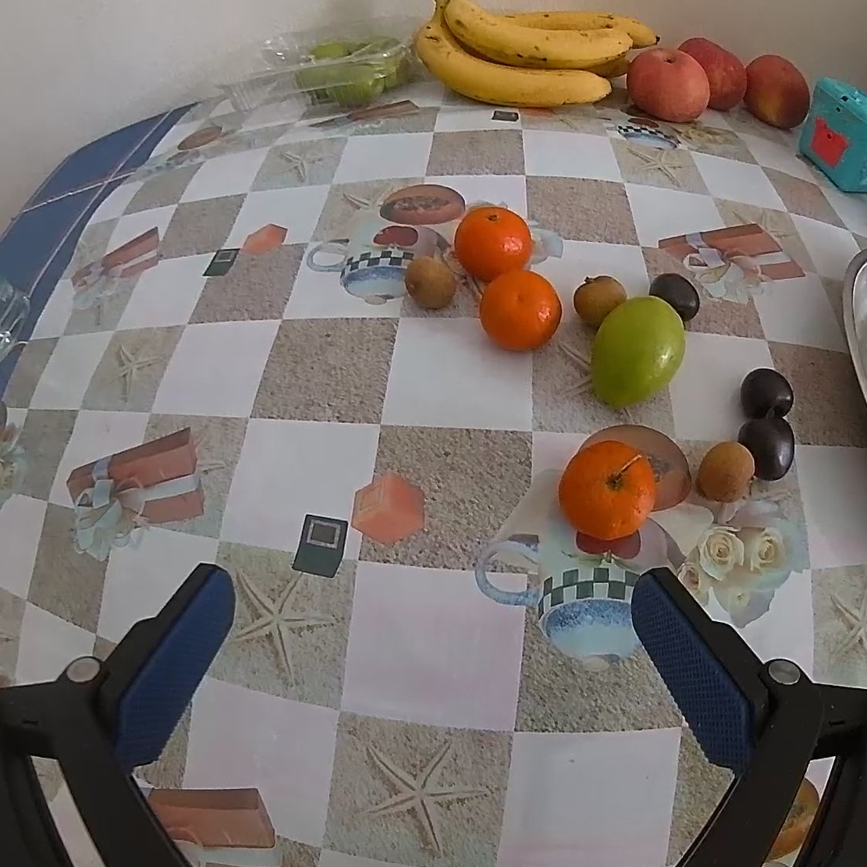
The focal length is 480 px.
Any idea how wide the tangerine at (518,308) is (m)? 0.036 m
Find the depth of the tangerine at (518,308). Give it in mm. 198 mm
